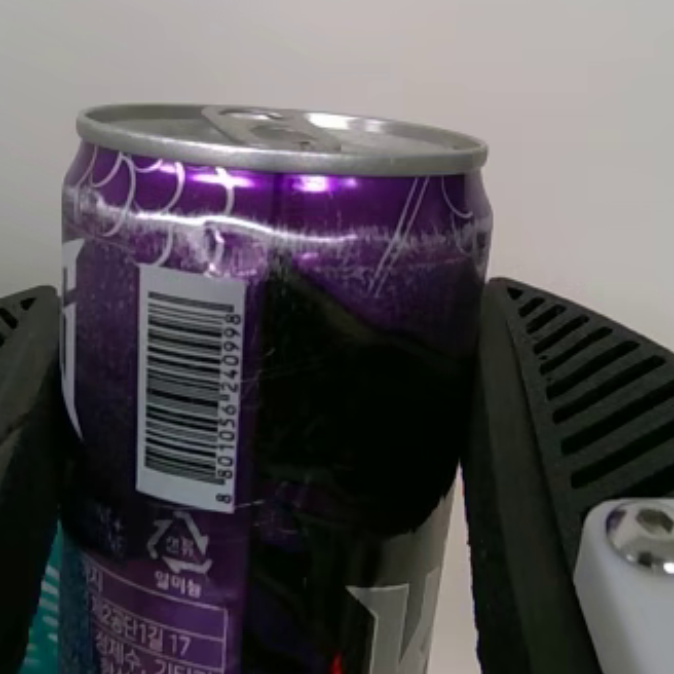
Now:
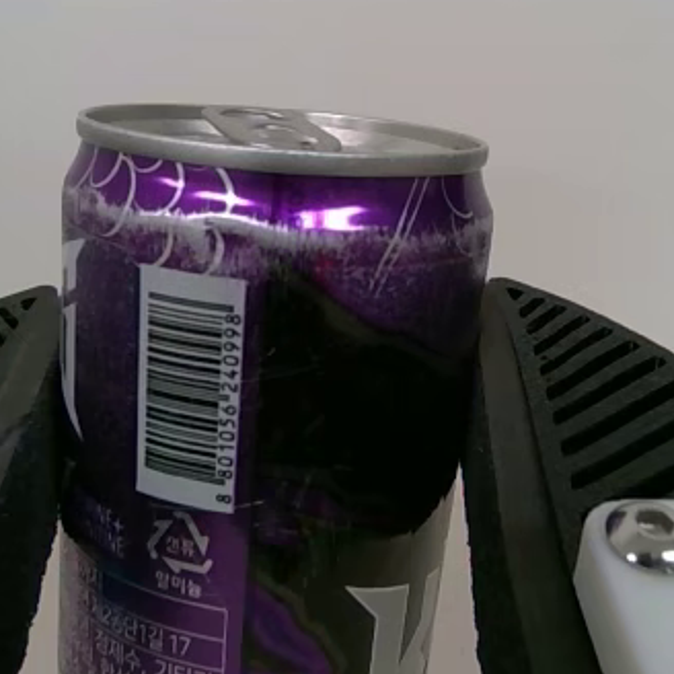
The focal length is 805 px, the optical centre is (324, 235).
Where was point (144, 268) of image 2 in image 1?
moved
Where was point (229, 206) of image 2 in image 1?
moved
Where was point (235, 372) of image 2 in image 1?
moved
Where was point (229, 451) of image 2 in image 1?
moved
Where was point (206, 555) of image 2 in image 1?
moved
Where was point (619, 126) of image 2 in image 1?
out of view
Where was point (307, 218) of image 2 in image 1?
moved
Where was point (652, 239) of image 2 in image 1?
out of view
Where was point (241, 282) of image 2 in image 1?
moved
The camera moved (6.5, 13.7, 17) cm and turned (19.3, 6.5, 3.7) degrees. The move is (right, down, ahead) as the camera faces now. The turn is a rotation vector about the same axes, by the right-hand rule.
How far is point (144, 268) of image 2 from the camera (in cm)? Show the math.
In image 1: it moved, so can't triangulate
Estimated depth ≈ 8.8 cm
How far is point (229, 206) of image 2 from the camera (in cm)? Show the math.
In image 1: it moved, so can't triangulate
Estimated depth ≈ 8.5 cm
